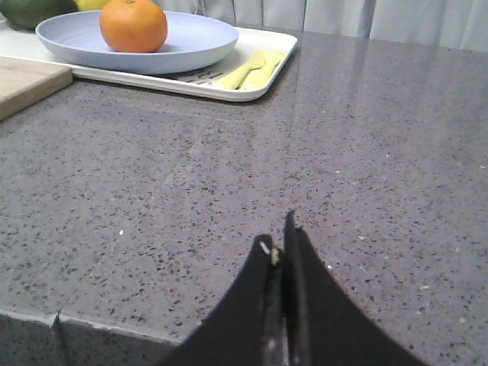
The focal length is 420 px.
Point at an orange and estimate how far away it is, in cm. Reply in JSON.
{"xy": [133, 22], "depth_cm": 46.4}
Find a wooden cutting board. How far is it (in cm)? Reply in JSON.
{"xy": [28, 81], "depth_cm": 37.7}
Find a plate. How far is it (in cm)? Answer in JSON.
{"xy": [200, 40], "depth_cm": 58.1}
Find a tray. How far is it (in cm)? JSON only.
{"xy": [18, 44], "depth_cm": 52.5}
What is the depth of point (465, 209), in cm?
28.1
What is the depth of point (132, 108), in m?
0.38
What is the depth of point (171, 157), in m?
0.31
